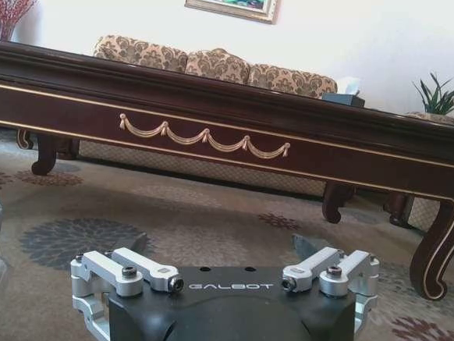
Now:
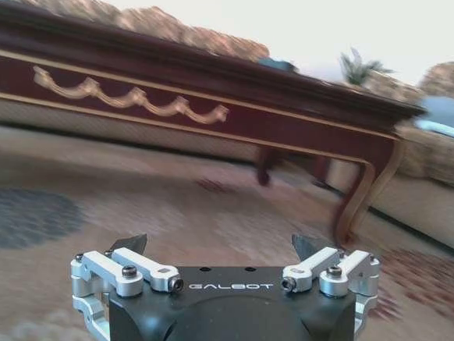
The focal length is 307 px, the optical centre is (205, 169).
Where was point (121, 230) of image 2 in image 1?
[185, 261]
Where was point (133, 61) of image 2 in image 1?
[199, 102]
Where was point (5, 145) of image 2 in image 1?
[87, 179]
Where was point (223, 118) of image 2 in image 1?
[285, 154]
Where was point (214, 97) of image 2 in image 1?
[276, 133]
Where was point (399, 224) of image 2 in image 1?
out of view
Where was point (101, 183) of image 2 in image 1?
[168, 215]
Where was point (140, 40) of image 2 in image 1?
[205, 84]
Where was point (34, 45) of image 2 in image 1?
[116, 94]
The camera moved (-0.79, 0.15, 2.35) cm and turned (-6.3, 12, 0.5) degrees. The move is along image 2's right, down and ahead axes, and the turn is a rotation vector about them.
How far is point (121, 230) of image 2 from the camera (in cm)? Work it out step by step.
Match in image 1: (185, 261)
Lens distortion: small
With the camera's turn undone = (185, 261) rotated by (6.3, -12, -0.5) degrees = (121, 228)
Shift in y = 228 - 230 = -2 px, too small to triangulate
Depth by eye ≈ 84.8 cm
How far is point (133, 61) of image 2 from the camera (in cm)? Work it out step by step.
Match in image 1: (199, 102)
Lens distortion: small
With the camera's turn undone = (199, 102) rotated by (6.3, -12, -0.5) degrees = (131, 63)
Shift in x = 131 - 133 = -2 px, too small to triangulate
Depth by eye ≈ 71.9 cm
